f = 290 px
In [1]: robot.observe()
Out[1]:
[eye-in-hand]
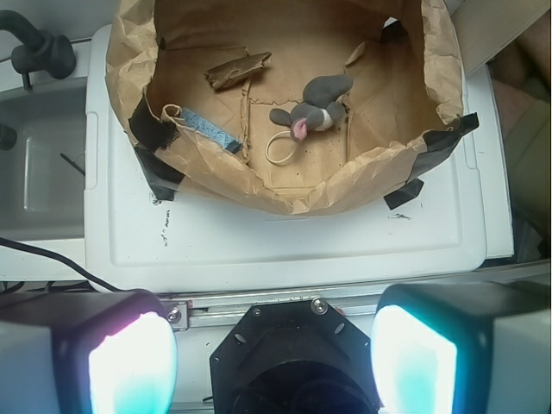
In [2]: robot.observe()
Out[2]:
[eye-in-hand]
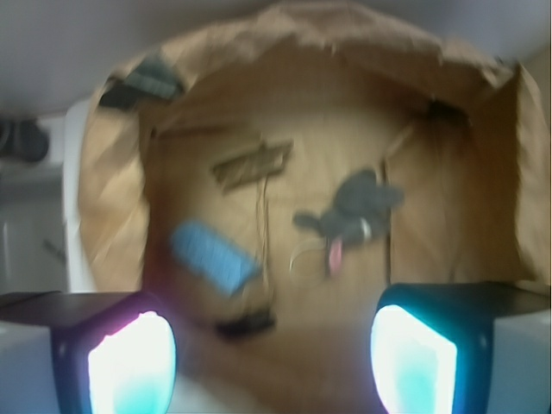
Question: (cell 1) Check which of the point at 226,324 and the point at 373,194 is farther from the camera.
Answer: the point at 226,324

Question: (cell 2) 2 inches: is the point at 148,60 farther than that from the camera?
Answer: yes

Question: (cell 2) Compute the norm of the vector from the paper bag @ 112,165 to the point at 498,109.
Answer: 7.9 inches

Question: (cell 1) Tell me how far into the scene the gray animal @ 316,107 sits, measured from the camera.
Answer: 10.2 inches

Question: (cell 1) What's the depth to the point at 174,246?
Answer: 11.1 inches

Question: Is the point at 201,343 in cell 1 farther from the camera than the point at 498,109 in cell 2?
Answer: yes

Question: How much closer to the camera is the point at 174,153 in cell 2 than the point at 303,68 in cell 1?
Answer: 2.0 inches

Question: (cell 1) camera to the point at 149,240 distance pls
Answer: 11.2 inches

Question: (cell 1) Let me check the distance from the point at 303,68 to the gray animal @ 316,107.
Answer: 2.4 inches

